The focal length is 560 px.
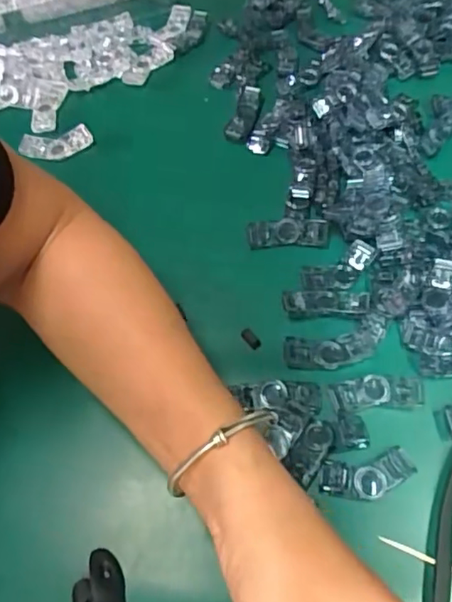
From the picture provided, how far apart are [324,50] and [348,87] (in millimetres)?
60

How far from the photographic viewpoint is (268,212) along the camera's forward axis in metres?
0.427

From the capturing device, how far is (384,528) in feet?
1.056

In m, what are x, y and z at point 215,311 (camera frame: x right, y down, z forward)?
(-0.007, 0.007, 0.392)

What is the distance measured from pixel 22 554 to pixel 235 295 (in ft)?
0.681

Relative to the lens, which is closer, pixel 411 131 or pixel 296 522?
pixel 296 522

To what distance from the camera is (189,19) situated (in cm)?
54.5

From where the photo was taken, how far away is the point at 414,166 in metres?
0.439

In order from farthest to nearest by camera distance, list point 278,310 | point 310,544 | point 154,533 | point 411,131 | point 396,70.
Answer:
point 396,70 → point 411,131 → point 278,310 → point 154,533 → point 310,544

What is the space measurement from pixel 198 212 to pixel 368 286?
0.143m

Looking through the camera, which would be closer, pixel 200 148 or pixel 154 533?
pixel 154 533

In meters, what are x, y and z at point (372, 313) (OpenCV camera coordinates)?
(0.101, 0.008, 0.381)

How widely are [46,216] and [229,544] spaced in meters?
0.187

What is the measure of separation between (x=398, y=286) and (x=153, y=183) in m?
0.215

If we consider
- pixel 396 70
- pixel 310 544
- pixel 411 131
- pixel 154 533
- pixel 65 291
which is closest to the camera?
pixel 310 544

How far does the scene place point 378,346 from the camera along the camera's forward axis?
1.224ft

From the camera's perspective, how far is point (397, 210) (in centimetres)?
41.3

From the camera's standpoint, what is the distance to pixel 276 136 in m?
0.465

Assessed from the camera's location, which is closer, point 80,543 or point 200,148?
point 80,543

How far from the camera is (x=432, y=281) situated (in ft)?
1.252

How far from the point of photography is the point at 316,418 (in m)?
0.350

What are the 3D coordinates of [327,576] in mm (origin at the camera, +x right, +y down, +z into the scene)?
(40, 109, 224)

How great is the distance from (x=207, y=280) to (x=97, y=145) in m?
0.177
